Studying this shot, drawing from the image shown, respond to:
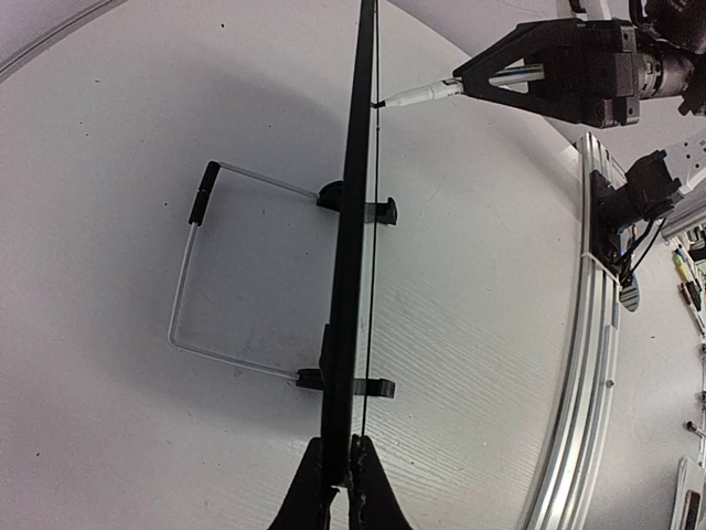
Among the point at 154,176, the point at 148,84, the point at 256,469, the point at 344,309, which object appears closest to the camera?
the point at 344,309

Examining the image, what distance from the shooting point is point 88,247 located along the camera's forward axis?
0.243 metres

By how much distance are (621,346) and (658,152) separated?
0.280 meters

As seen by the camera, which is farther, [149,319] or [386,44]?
[386,44]

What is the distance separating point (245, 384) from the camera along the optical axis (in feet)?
0.832

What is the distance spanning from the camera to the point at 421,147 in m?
0.413

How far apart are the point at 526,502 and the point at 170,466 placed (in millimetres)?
331

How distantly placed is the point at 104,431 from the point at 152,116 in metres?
0.271

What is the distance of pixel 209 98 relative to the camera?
0.333 meters

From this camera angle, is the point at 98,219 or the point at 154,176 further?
the point at 154,176

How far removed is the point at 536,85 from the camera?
0.203 meters

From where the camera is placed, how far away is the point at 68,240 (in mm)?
239

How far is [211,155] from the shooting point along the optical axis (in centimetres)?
31.2

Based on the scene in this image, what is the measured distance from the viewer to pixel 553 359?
0.371m

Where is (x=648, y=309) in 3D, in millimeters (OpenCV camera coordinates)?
(509, 85, 482)

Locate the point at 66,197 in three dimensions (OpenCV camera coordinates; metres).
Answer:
(-0.228, -0.051, 0.249)

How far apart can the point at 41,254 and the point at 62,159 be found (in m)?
0.090
